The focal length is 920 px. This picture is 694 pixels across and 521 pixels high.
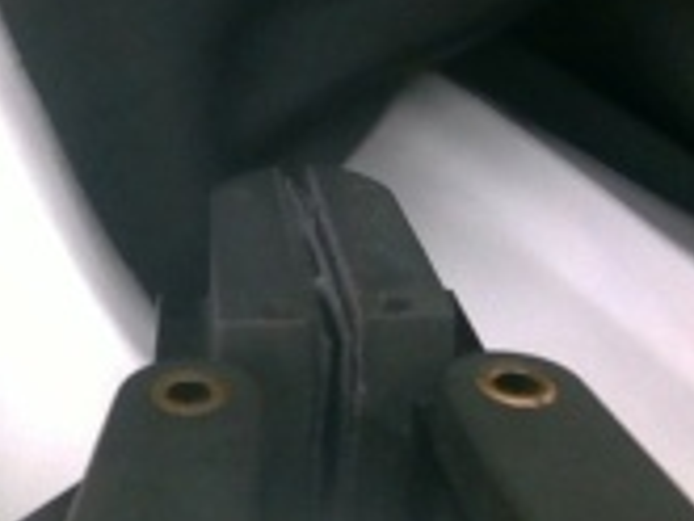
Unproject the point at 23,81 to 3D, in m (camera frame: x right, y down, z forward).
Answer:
(-0.044, -0.024, 0.118)

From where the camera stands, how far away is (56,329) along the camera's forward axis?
0.117 m

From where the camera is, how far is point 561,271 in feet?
0.416

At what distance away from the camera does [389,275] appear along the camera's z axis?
0.263 feet

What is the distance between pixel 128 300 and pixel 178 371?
0.130ft

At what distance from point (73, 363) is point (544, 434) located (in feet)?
0.228

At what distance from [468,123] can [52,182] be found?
2.07 inches

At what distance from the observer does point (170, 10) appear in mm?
112

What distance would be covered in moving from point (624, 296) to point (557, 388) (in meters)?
0.058

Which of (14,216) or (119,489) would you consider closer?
(119,489)

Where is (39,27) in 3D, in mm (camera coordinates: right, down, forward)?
(-41, -31, 115)

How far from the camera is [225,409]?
6.5cm

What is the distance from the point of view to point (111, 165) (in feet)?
0.348

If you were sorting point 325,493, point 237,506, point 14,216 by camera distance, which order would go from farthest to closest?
point 14,216
point 325,493
point 237,506

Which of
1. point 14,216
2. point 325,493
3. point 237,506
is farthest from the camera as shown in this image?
point 14,216

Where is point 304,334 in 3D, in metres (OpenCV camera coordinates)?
(-0.004, 0.006, 0.075)

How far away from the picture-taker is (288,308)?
76 mm

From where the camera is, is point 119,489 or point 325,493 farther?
point 325,493

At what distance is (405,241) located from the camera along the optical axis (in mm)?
85

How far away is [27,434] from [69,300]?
19 mm

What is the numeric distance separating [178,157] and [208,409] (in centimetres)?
4.8

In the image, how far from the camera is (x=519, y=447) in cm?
6.4
